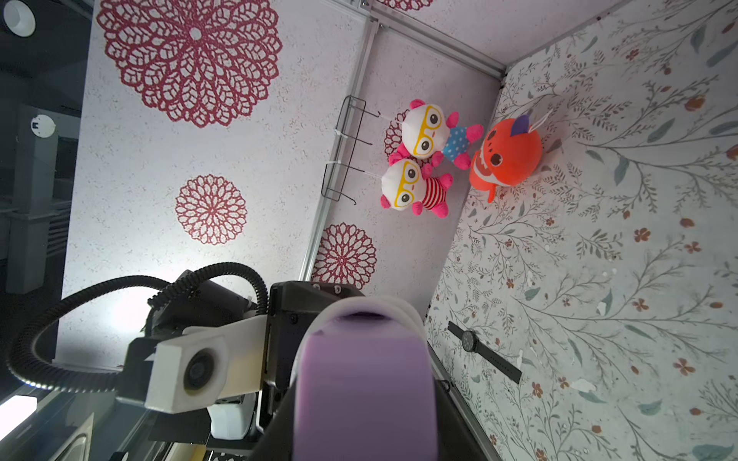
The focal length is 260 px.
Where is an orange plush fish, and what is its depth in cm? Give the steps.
Position in the image: (506, 160)
Endpoints: (488, 133), (520, 182)
Size in pixels = √((520 - 488)² + (182 - 133)²) = 59 px
Real size ≈ 10.5 cm
Depth = focal length × real size / size in pixels = 260 × 10.5 / 59 = 46.3 cm
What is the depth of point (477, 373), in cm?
51.7
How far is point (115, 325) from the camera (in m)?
0.689
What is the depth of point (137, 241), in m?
0.653
